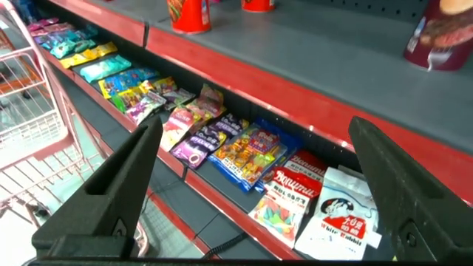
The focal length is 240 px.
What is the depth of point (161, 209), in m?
1.046
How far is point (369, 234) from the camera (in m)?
0.537
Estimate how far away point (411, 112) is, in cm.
23.4
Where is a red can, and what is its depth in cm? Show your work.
Pixel: (189, 12)
Edges: (171, 16), (209, 16)
Size in the image = 209 - 171 = 38 px
Physical size ~ 5.8 cm
Distance from the camera = focal length * physical size / size in the image = 240 * 5.8 / 38 = 36.6 cm
